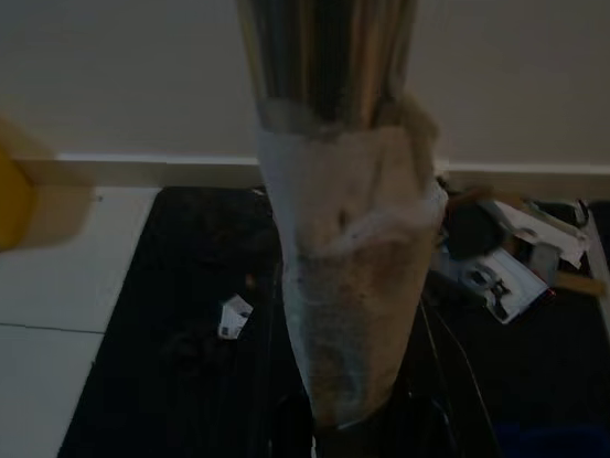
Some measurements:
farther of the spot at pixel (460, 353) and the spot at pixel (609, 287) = spot at pixel (609, 287)
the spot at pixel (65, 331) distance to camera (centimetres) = 87.7
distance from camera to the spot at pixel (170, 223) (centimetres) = 97.9
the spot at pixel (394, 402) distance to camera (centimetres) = 6.7
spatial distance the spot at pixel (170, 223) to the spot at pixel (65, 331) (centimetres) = 29.7
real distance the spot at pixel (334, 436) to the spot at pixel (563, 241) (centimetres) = 93.5
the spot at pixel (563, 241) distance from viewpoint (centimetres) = 85.8
